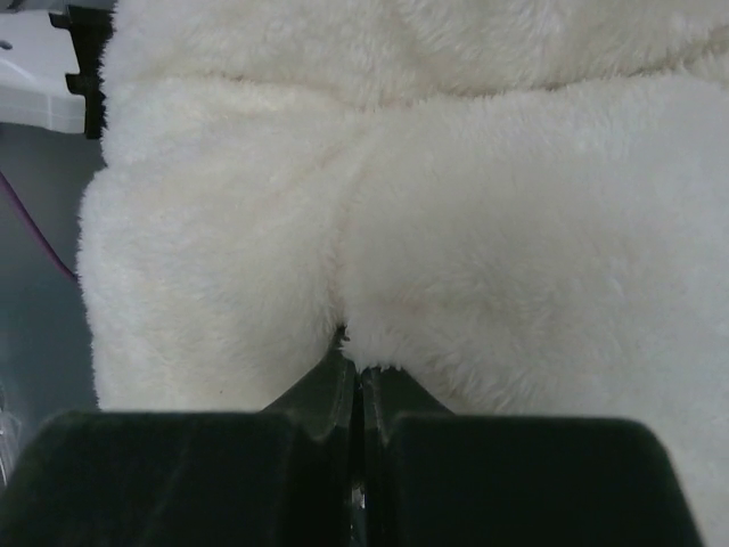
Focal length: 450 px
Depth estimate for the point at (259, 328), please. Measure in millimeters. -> 135 mm
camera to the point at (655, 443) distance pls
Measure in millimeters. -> 33 mm
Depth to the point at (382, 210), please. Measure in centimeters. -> 13.1 cm
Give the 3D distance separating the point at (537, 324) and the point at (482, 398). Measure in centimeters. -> 2.5 cm
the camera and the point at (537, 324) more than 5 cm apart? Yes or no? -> yes
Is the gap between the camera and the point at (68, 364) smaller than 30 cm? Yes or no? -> no
